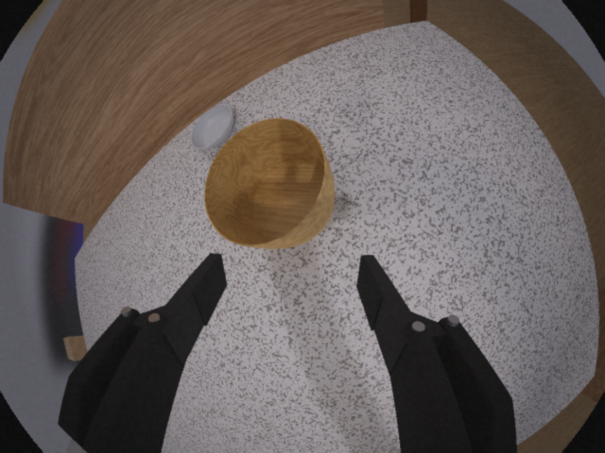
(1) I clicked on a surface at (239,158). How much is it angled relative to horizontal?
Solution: 87 deg
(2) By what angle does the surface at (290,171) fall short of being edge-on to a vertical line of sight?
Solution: 90 deg
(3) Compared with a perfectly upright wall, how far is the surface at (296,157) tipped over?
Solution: 12 deg
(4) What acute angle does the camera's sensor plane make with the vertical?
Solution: 69 deg
